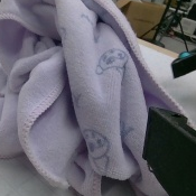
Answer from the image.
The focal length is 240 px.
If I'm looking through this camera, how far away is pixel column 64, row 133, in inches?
Approx. 6.0 in.

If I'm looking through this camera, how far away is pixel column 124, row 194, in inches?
Approx. 7.2 in.

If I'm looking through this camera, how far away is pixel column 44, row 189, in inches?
Approx. 6.4 in.

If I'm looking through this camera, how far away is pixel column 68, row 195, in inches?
Approx. 6.5 in.

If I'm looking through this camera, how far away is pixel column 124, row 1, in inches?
Approx. 109.7 in.

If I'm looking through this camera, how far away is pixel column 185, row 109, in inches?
Approx. 12.9 in.

